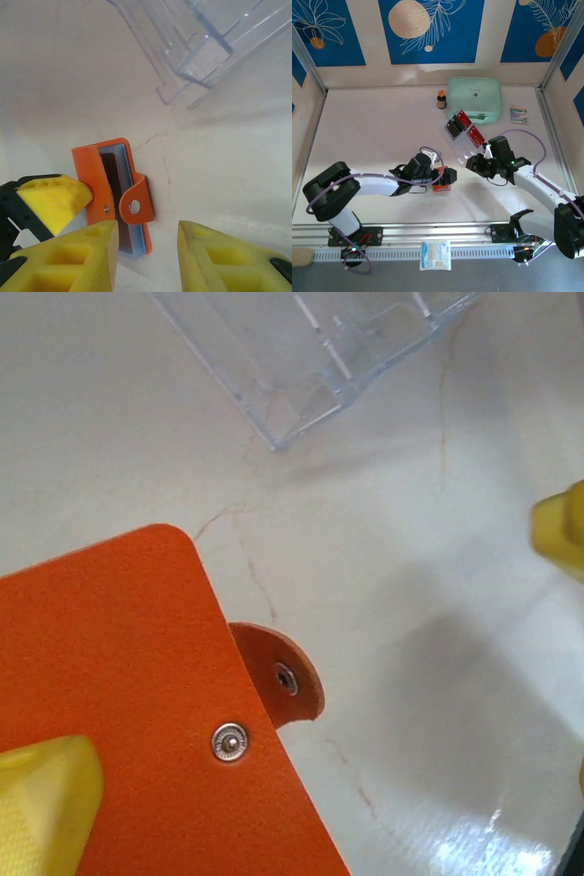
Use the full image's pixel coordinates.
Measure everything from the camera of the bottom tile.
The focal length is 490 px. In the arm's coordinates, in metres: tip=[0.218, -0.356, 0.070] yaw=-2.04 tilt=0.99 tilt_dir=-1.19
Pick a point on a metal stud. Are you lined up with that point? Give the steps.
Metal stud: pixel (229, 743)
Spot straight below the gripper: (273, 752)
Offset right in the image ≈ -0.010 m
Offset up in the image ≈ 0.002 m
Image right, in the arm's axes = (cos(yaw), sin(yaw)) = (cos(-2.04), sin(-2.04)) = (-0.452, -0.892)
Image up, in the arm's axes = (-sin(yaw), cos(yaw)) = (0.892, -0.452)
Move = offset right · image right + offset up · image up = -0.010 · (-0.452, -0.892) + 0.002 · (0.892, -0.452) = (0.006, 0.008) m
Goal = tip + move = (0.218, -0.356) + (0.006, 0.008) = (0.224, -0.348) m
Length of the move = √(0.006² + 0.008²) = 0.010 m
Lined up (within 0.02 m)? 0.010 < 0.02, so yes
